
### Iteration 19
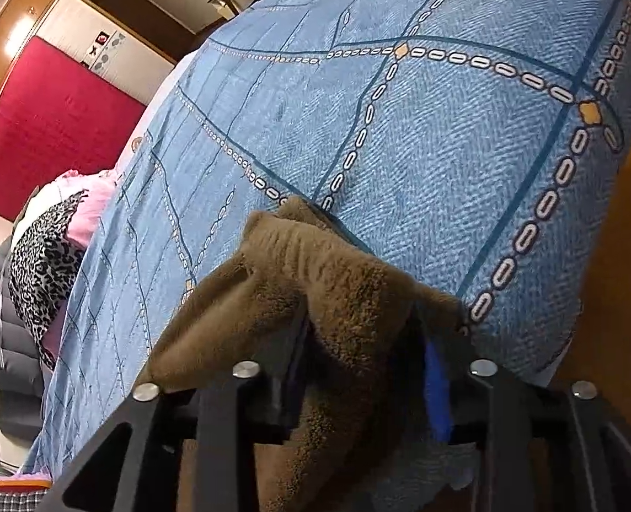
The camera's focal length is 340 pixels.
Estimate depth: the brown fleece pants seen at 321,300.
Roughly 11.4 cm from the viewpoint.
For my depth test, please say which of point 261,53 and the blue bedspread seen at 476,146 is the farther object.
Point 261,53 is the farther one.
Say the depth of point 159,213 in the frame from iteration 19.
Its depth is about 50.9 cm.

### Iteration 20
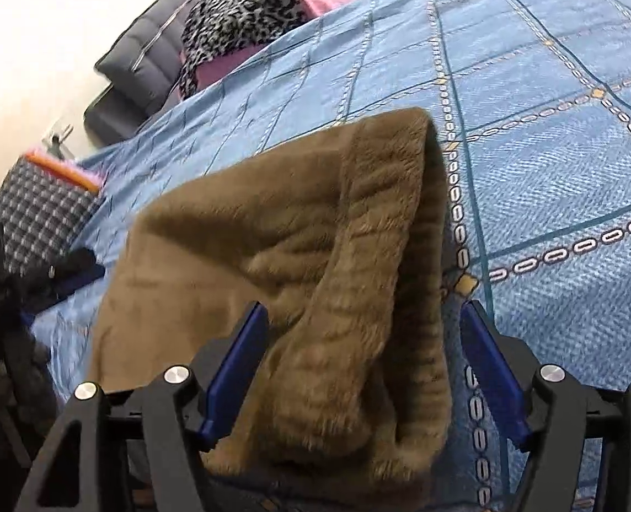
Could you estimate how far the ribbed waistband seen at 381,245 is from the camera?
Estimated at 13.2 cm.
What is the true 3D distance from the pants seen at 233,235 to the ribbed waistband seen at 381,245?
~9.2 cm
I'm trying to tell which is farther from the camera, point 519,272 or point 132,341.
The more distant is point 132,341.
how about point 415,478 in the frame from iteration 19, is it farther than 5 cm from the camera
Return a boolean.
True
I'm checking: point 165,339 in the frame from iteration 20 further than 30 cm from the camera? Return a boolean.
False
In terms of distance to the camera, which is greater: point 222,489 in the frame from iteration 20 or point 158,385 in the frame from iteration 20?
Point 222,489 in the frame from iteration 20 is deeper.
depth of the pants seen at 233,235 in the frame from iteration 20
18.9 cm.
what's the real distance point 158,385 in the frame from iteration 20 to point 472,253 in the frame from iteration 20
It comes to 16.2 cm.
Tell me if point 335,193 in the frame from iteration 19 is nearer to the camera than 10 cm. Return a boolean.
False
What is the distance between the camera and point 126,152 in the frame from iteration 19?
Roughly 219.2 cm.
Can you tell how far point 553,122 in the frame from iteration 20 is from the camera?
Point 553,122 in the frame from iteration 20 sits about 18.5 cm away.
